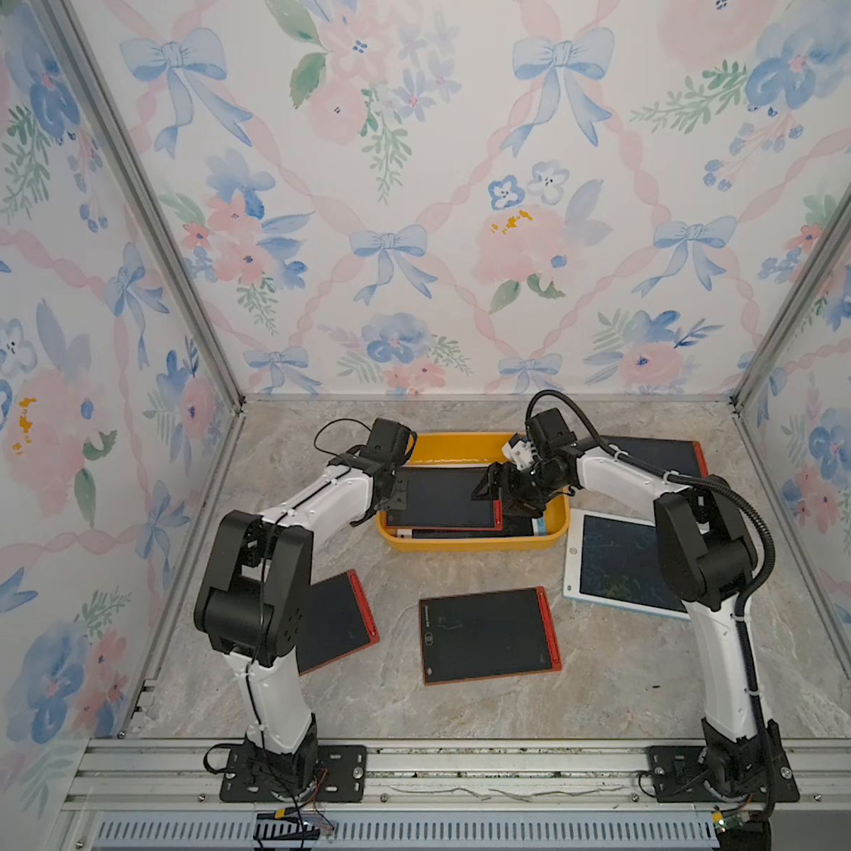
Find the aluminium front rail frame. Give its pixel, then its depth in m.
(419, 797), 0.744 m
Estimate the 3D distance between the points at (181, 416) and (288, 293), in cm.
32.2
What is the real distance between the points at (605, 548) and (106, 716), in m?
0.871
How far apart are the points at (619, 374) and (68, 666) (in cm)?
114.0
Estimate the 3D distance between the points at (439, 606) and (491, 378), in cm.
54.4
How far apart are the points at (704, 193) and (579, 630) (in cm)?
77.4
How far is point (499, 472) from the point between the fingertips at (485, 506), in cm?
9.3
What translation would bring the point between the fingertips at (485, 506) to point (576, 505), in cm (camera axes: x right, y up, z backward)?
18.3, -0.3, -4.2
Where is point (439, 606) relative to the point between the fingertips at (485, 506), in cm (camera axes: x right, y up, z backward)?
-8.5, -16.6, 8.3
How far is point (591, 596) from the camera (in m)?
0.922
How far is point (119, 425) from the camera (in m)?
0.851
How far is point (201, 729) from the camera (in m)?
0.795
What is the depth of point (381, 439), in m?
0.784
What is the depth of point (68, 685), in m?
0.736
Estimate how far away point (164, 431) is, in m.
0.988
